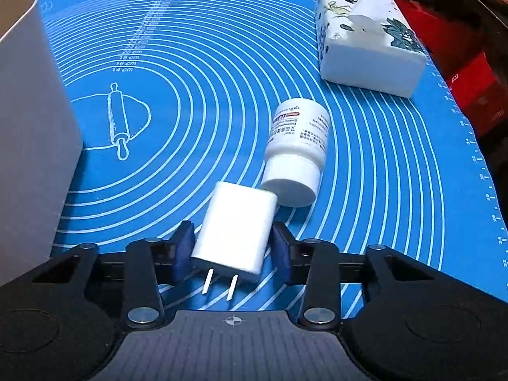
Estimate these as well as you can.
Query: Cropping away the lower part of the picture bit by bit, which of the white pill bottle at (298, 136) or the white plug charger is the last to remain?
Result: The white pill bottle
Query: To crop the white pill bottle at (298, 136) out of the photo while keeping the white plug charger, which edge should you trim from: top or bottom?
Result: Top
